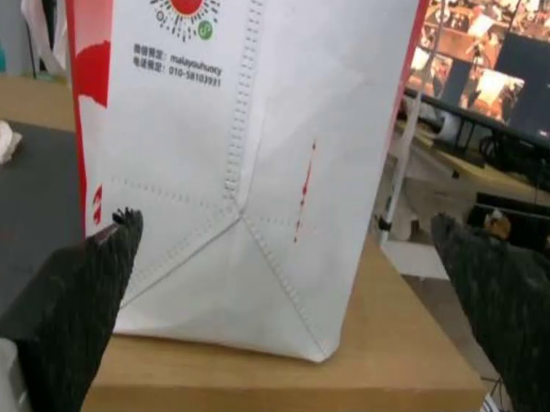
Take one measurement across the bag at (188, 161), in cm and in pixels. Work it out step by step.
Actual size ≈ 21.9 cm
Edges: (81, 161), (383, 161)
Apparent size = 383 − 81 = 302 px
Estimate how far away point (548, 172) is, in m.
1.156
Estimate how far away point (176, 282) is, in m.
0.264
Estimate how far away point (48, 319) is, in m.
0.076
